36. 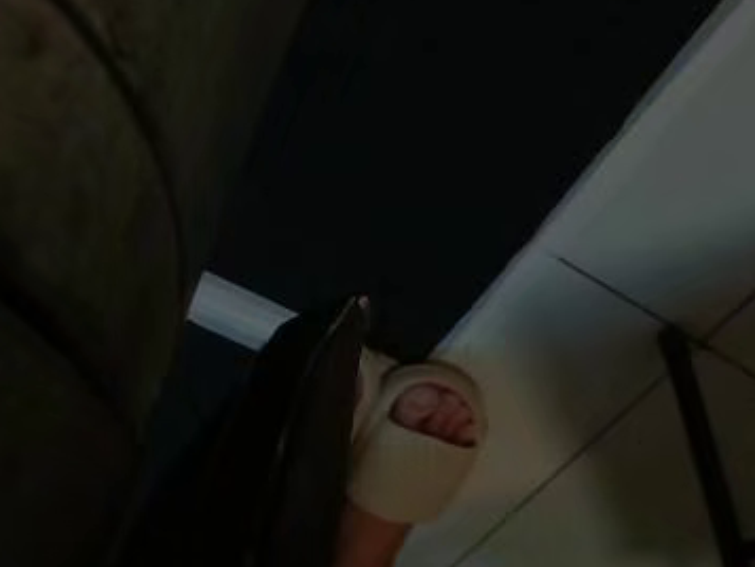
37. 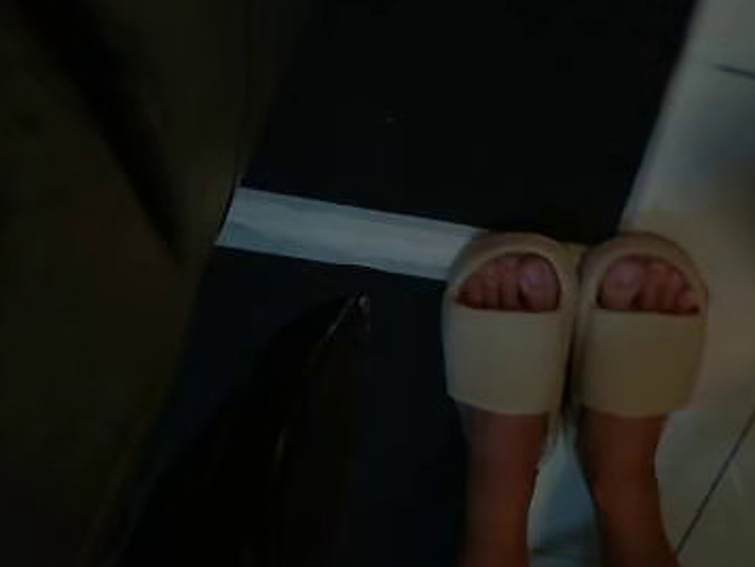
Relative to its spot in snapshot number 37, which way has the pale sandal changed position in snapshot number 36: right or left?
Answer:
Left
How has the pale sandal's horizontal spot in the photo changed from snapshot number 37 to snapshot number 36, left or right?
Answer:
Left
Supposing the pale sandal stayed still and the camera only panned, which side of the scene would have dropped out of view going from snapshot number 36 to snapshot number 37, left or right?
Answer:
Right
